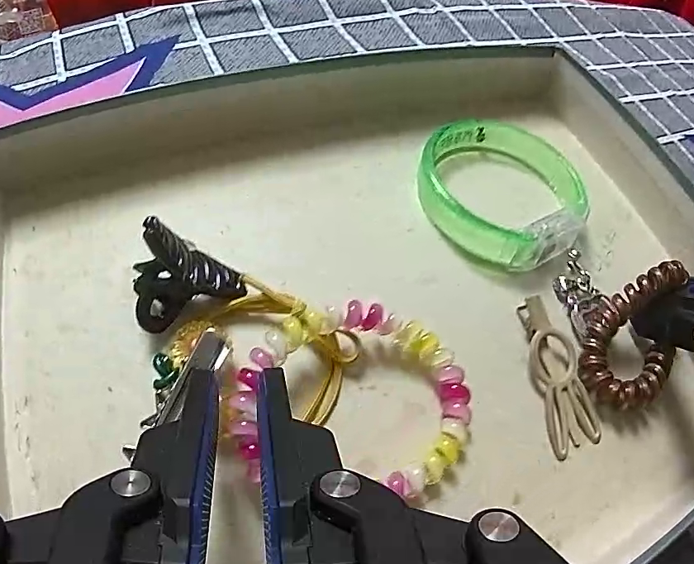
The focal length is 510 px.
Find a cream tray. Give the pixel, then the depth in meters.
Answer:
(69,350), 0.148 meters

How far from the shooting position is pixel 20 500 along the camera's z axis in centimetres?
11.8

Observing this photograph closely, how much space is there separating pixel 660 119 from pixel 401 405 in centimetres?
27.9

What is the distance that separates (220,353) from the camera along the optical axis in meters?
0.133

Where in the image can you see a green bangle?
(499,193)

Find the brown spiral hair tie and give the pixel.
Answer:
(623, 341)

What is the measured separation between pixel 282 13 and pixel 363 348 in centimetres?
23.2

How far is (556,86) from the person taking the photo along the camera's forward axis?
0.819 ft

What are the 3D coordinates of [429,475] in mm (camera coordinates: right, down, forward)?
(25, 55, 137)

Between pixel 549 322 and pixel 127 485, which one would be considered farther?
pixel 549 322

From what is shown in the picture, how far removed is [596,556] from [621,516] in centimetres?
1.7

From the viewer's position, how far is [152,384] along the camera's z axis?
14.6cm

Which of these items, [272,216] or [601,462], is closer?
[601,462]

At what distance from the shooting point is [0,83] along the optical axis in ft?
0.745

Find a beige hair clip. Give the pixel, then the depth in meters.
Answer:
(557, 391), 0.161 meters

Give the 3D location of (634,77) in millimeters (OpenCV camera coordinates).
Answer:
(222, -143, 315)

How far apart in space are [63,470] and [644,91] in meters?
0.399

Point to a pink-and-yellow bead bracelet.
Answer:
[408,399]

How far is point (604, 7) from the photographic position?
380 mm

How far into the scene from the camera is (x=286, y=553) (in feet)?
0.217

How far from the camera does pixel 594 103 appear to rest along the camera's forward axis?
0.233 meters
